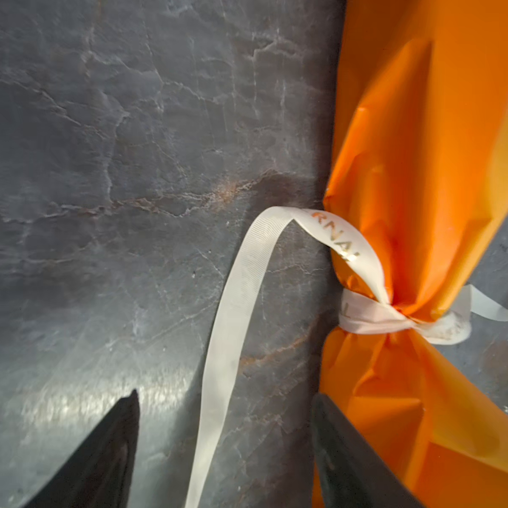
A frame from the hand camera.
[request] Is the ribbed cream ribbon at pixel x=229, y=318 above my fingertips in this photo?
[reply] yep
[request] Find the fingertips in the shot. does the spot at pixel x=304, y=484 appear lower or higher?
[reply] lower
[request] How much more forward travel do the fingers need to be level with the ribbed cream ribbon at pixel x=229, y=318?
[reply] 76 mm
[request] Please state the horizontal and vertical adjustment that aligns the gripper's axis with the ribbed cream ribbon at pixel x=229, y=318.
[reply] right 8 mm, down 23 mm
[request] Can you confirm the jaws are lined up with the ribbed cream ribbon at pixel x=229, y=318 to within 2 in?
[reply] yep
